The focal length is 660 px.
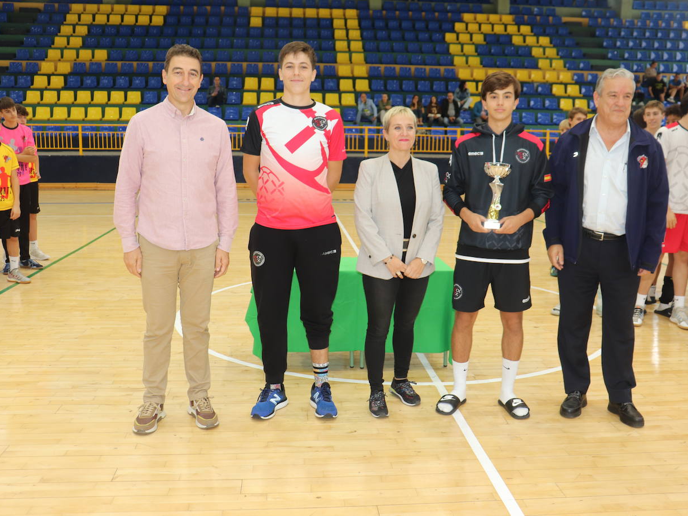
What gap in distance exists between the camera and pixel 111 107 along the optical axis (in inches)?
647

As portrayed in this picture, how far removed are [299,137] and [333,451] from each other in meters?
1.56

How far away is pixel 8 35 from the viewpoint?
1953cm

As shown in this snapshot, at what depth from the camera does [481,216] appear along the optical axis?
339 cm

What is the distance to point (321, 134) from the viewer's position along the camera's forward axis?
11.1ft

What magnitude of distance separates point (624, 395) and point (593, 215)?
3.31ft

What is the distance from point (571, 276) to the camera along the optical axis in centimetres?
356

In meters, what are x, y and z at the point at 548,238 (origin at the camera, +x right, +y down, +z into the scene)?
(1.13, -0.11, 3.59)

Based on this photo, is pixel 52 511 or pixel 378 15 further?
pixel 378 15

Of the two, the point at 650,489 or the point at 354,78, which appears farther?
the point at 354,78

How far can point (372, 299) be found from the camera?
350cm

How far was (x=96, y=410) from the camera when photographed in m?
3.60

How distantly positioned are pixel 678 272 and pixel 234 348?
11.9 feet

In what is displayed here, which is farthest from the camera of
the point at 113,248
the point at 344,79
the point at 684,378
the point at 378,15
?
the point at 378,15

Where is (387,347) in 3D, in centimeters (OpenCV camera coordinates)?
(28, 57, 421)

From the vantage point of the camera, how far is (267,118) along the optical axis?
3339 mm

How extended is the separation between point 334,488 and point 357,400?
3.31 feet

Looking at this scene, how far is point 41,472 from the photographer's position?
2930 millimetres

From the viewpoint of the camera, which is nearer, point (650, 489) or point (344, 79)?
point (650, 489)

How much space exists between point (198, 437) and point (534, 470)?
1.63 metres

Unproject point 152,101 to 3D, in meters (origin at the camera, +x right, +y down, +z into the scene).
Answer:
(-4.88, -4.00, 16.87)

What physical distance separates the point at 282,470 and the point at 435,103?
14069 mm

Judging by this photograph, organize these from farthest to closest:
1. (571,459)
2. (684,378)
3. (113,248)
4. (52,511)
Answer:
(113,248), (684,378), (571,459), (52,511)
